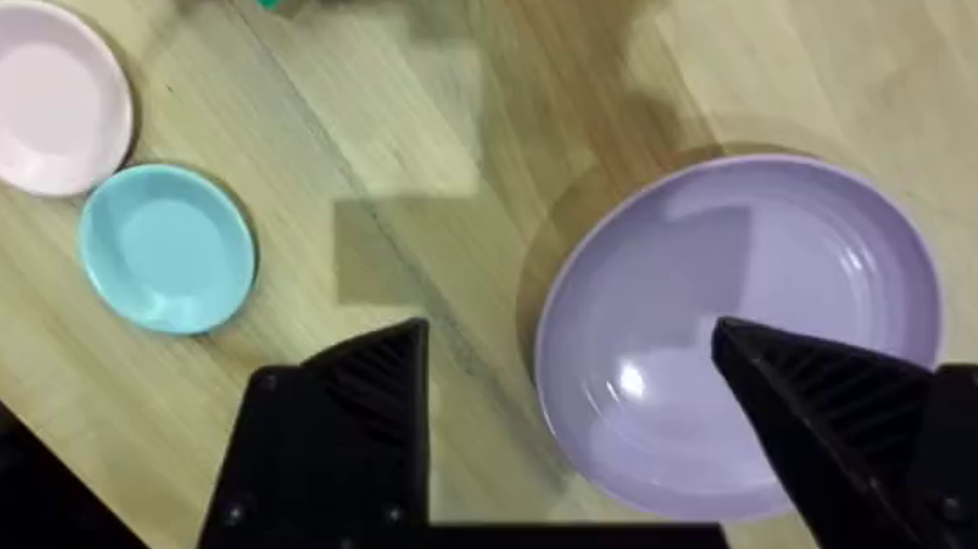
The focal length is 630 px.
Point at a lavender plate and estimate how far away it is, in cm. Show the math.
Pixel: (764, 237)
Opposite edges: (584, 474), (873, 186)
Apparent size = sqrt((873 - 584)^2 + (474 - 186)^2) = 408 px
Real size ≈ 17.8 cm
Distance from the camera = focal length * real size / apparent size = 630 * 17.8 / 408 = 27.5 cm
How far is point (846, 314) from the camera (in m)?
0.300
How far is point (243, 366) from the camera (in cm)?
32.1
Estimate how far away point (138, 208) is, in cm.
29.4
